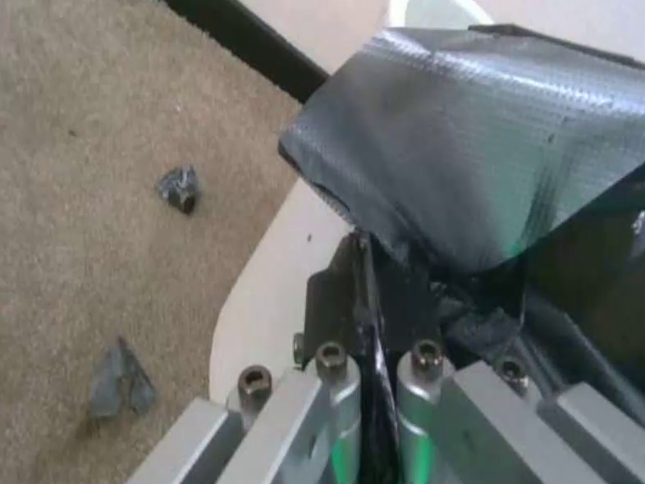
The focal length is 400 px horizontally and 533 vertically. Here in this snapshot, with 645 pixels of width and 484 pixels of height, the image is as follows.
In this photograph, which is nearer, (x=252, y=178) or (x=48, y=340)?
(x=48, y=340)

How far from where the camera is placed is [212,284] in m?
0.39

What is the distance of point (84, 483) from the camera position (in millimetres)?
277

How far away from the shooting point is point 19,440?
264mm

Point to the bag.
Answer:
[500,143]

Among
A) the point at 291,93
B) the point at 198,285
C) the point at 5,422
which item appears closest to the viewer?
the point at 5,422

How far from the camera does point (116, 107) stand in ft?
1.29

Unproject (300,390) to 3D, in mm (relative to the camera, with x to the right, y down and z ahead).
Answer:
(-5, 26, 93)

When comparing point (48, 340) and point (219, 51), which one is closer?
point (48, 340)

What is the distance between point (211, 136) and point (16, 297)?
224mm

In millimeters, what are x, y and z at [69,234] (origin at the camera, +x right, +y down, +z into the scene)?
(-207, -5, 329)

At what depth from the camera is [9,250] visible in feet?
0.98

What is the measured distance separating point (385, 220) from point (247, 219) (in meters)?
0.32

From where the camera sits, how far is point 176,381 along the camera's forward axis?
33.8 cm

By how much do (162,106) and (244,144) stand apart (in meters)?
0.10

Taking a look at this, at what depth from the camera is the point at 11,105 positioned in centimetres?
33.4

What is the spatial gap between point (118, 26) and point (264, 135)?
18.2 cm

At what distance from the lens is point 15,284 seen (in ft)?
0.96
